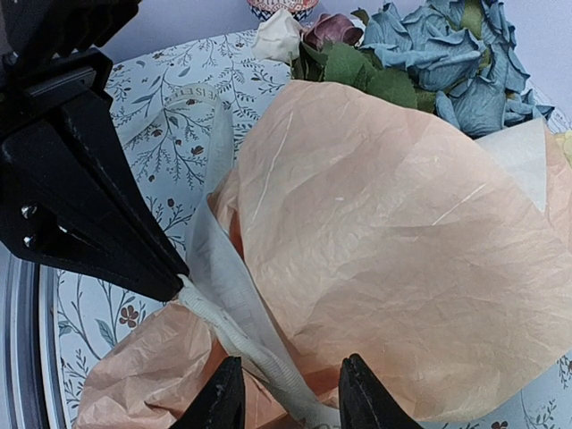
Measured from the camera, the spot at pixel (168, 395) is 9.8 centimetres away.
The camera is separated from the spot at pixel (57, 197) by 7.1 centimetres.
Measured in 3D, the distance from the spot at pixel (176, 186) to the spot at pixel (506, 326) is 24.5 centimetres.
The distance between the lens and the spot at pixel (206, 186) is 24.5 centimetres.
